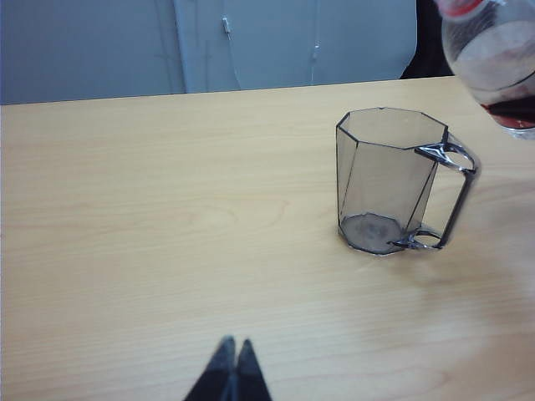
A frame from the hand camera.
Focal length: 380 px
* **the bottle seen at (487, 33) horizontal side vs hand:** right
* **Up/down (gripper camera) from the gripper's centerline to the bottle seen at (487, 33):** up
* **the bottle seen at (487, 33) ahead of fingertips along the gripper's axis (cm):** 22.2
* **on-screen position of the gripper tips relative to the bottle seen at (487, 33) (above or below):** below
